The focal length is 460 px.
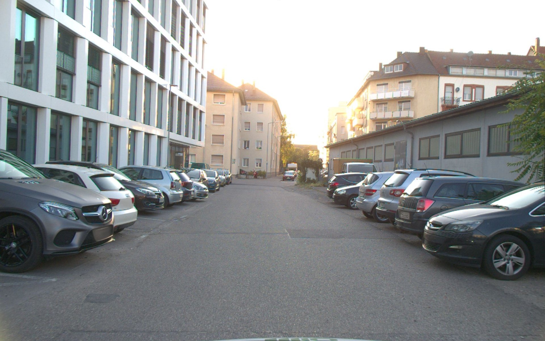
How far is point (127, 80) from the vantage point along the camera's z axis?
26.2 meters

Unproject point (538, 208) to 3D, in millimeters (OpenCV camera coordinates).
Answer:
(3914, 578, 6849)

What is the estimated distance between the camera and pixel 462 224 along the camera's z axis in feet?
22.5

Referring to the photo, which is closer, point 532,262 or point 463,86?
point 532,262

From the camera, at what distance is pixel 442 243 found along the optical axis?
287 inches

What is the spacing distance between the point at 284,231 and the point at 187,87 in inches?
1287

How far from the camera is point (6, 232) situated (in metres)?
6.42

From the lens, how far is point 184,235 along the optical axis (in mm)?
10747

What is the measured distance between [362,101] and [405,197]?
232ft

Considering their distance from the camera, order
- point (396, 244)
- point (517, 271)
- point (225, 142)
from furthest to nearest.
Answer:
point (225, 142) > point (396, 244) > point (517, 271)

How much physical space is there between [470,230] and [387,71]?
219 ft

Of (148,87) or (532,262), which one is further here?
(148,87)

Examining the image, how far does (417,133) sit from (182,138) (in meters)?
21.6

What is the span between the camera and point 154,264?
24.2ft

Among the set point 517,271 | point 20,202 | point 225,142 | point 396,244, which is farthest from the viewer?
point 225,142

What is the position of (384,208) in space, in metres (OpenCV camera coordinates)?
(2.90, 1.04, 12.40)

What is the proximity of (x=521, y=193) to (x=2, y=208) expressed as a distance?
813cm

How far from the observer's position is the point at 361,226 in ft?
42.1

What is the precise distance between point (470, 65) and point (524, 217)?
66512mm

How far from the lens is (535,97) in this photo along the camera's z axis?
10911mm

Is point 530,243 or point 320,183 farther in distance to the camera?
point 320,183

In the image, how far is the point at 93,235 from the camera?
273 inches

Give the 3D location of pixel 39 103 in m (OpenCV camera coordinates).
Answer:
(-9.00, -2.31, 17.38)
